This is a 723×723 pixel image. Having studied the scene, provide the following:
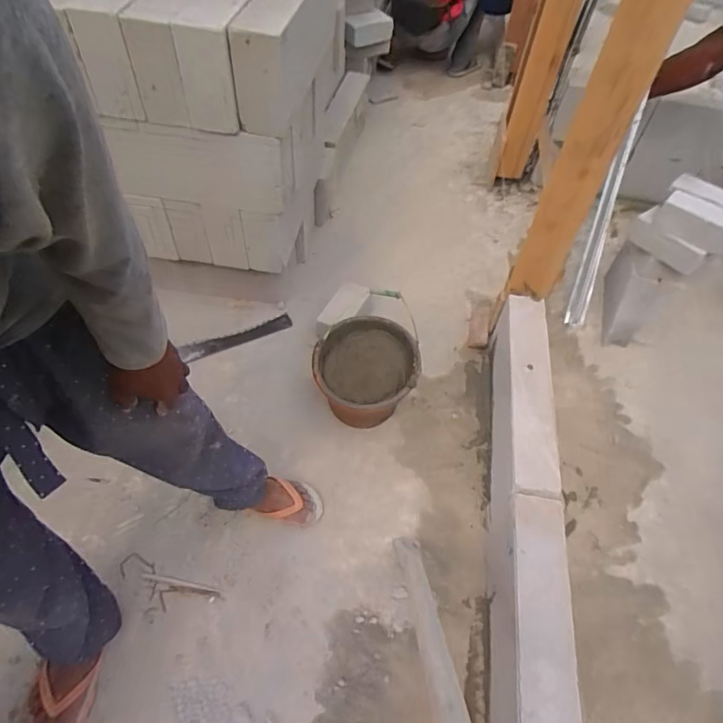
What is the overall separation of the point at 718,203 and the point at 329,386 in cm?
116.2

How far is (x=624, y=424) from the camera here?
55.10 inches

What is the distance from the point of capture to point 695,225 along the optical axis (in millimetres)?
1315

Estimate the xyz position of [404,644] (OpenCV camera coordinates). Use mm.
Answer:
(91, 595, 1020)

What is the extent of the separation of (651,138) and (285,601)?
2.038m

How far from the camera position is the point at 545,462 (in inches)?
41.97

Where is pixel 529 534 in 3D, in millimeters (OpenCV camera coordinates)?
(339, 349, 979)

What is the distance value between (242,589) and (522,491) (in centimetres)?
64.4

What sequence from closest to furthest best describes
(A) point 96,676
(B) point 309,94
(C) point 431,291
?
(A) point 96,676
(B) point 309,94
(C) point 431,291

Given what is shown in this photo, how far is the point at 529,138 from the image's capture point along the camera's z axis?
204.7 centimetres

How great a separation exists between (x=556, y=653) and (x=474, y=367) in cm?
82.1

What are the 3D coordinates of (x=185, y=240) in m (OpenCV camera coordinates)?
(-0.480, -0.330, 1.346)

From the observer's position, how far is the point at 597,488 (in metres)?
1.264

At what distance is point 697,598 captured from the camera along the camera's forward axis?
1121 millimetres

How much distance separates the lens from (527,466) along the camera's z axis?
1.064 meters

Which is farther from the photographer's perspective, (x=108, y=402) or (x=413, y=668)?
(x=413, y=668)

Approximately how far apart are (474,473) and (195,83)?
1100 millimetres

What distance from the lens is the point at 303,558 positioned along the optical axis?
1110 mm

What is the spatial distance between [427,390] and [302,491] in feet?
1.559

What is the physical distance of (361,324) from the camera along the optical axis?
132.2 cm

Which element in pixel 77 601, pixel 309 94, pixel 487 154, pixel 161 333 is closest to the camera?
pixel 161 333

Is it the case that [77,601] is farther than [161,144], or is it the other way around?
[161,144]

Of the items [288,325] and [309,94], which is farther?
[288,325]
